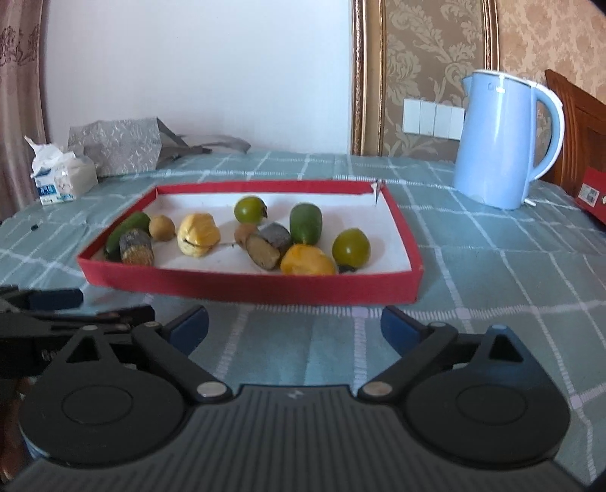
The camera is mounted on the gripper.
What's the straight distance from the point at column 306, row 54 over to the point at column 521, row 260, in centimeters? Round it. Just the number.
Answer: 72
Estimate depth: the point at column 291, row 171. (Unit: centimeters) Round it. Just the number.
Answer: 52
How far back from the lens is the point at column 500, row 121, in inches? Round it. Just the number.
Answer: 14
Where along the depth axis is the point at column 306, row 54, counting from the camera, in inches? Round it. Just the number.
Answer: 26
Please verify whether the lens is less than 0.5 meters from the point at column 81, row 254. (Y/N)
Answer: Y
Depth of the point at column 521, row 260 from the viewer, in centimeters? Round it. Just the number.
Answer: 26
